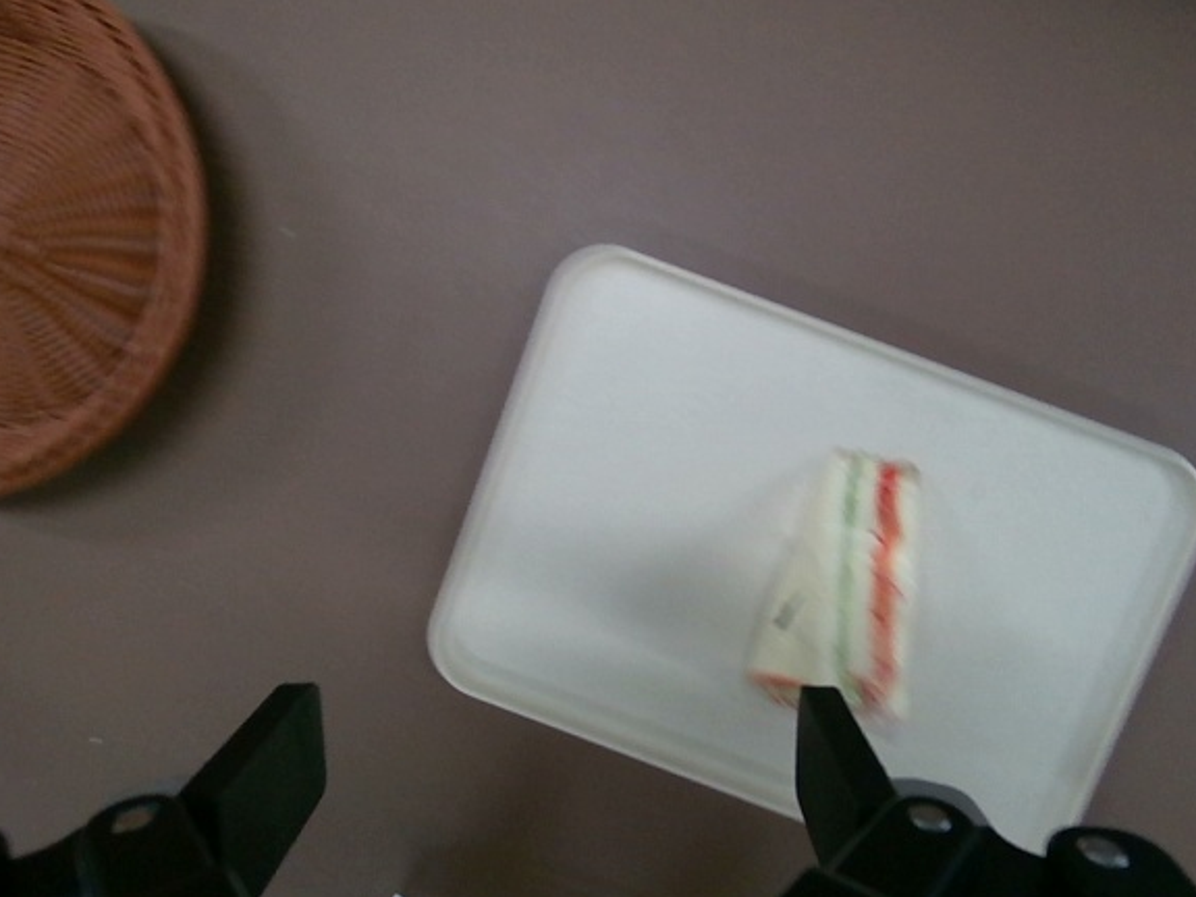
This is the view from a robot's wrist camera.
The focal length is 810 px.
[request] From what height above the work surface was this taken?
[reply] The camera is at 0.448 meters.
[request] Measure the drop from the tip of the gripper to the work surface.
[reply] I'd estimate 0.290 meters.
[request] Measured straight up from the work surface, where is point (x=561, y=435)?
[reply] Its height is 0.000 meters.
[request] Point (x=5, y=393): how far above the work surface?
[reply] Its height is 0.016 meters.
